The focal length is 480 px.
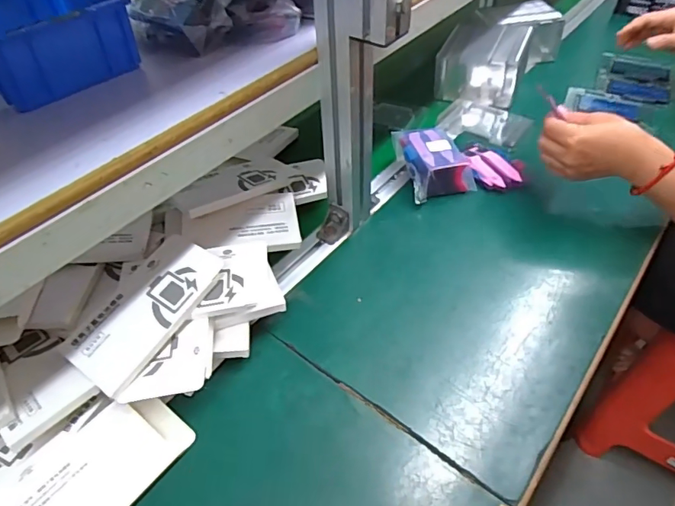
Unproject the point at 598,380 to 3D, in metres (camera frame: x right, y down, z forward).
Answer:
(0.579, 0.285, 1.119)

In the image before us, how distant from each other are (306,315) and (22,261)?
0.29m

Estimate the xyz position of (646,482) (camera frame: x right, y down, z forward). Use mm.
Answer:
(650, 486, 1068)

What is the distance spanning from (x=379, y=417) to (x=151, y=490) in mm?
210

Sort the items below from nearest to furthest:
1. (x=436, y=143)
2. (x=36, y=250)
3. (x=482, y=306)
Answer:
1. (x=36, y=250)
2. (x=482, y=306)
3. (x=436, y=143)

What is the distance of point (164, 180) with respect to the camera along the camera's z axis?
387 millimetres

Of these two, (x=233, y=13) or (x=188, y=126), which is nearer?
(x=188, y=126)

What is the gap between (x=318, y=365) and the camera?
0.49m

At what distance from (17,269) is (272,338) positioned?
0.835 ft

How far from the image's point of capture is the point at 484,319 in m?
0.53

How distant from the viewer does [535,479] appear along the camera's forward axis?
0.42 m

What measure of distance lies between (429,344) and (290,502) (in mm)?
207

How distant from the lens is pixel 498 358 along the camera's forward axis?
19.54 inches

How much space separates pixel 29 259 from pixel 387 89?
34.78 inches

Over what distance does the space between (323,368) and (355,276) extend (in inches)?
5.06

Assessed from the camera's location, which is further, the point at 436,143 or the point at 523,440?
the point at 436,143

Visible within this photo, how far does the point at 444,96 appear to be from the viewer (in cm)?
83.0

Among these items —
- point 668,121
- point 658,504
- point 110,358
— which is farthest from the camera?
point 658,504

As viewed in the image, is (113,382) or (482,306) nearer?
(113,382)

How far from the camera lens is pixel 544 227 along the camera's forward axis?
0.62 meters

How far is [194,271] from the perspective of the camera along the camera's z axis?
0.47m

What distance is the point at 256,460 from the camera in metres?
0.42

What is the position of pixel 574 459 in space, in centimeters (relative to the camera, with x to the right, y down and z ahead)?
(51.8, 45.4, 109.8)
